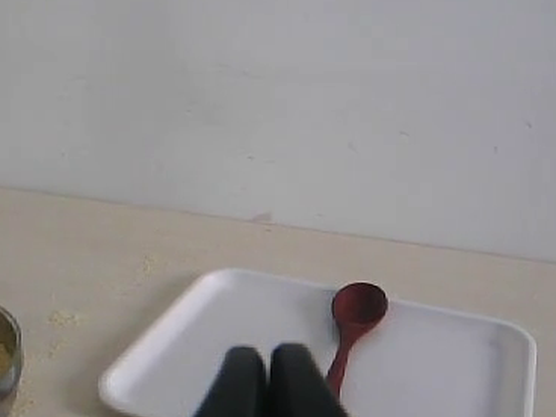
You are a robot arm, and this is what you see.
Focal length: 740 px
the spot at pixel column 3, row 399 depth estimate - 15.6 in
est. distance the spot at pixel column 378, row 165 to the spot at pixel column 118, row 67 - 10.6 in
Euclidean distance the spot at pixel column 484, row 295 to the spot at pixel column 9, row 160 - 20.4 in
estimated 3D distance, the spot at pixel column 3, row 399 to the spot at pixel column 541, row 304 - 16.5 in
